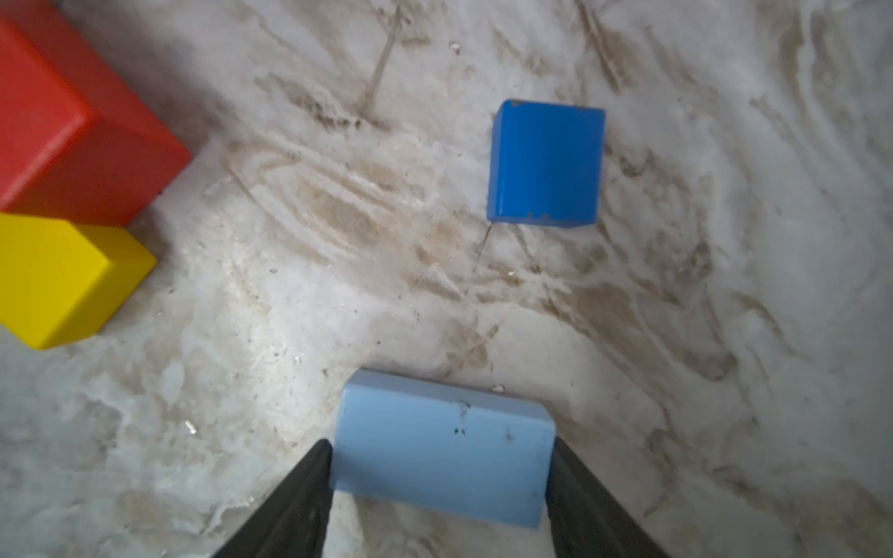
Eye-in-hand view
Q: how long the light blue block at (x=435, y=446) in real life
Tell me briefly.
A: Somewhere around 2.3 in.
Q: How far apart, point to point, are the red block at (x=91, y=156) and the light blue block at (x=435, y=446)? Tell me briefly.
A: Just about 4.3 in.
